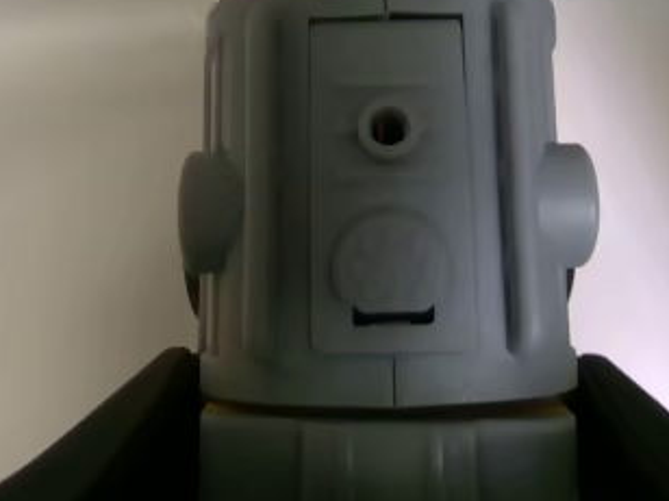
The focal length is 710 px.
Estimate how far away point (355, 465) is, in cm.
8.1
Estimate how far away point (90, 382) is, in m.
0.145
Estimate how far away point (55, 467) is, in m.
0.072
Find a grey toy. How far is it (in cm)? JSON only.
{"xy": [389, 198], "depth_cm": 8.5}
